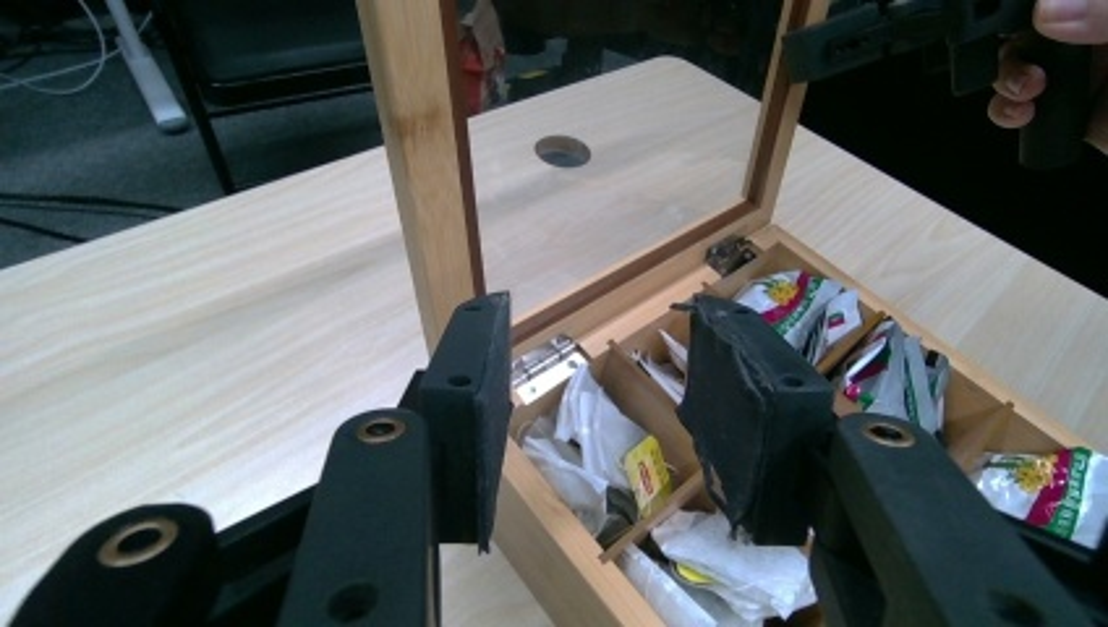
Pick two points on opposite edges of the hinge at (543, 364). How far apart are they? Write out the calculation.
Actual span ≈ 1.9 cm
Endpoints: (533, 348), (555, 384)
Span in pixels = √((555 − 533)² + (384 − 348)²) = 42 px
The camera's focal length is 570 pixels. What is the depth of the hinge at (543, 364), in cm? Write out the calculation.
Depth = focal length × actual span / span in pixels = 570 × 1.9 / 42 = 25.8 cm
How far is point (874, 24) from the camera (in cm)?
24.1
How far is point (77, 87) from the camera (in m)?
1.523
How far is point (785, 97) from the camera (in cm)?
29.3
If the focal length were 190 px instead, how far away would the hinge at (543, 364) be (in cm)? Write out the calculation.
Depth = focal length × actual span / span in pixels = 190 × 1.9 / 42 = 8.6 cm
